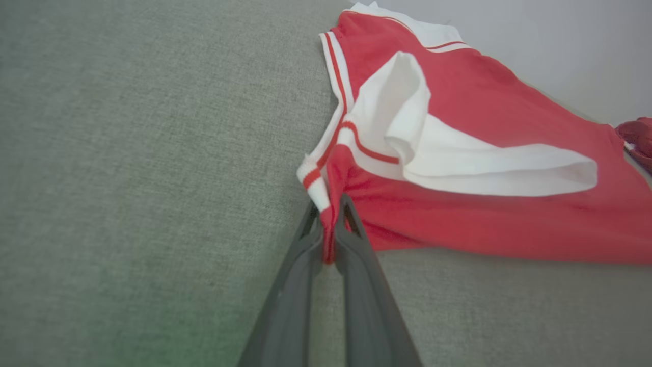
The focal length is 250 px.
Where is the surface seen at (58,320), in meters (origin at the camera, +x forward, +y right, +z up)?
(0.074, -0.088, -0.041)

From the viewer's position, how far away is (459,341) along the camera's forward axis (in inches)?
4.51

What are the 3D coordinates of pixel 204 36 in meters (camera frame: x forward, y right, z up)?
(0.153, -0.079, 0.101)

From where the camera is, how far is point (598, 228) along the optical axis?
168 millimetres

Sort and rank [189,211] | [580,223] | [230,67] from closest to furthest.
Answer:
[189,211] → [230,67] → [580,223]

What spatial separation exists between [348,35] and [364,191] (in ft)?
0.495

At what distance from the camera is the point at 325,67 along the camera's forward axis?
178 millimetres

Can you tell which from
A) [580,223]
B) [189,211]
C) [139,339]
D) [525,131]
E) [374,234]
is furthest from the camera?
[525,131]

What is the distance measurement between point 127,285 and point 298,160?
0.087 m

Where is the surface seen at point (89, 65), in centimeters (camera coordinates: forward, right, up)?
(11.7, -12.0, 6.5)

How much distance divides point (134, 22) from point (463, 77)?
0.259 m

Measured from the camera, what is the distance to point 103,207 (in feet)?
0.301

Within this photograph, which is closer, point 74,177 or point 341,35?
point 74,177

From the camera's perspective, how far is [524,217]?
15.5cm

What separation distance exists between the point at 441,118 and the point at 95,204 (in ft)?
0.687

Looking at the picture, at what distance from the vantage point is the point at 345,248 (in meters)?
0.078

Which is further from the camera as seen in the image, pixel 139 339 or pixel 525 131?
pixel 525 131

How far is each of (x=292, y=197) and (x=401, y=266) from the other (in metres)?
0.064

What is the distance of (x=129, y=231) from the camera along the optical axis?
0.091m

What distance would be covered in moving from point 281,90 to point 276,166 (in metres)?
0.056

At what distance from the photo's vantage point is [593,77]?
575 mm

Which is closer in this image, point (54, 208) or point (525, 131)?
point (54, 208)

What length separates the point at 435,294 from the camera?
121 millimetres
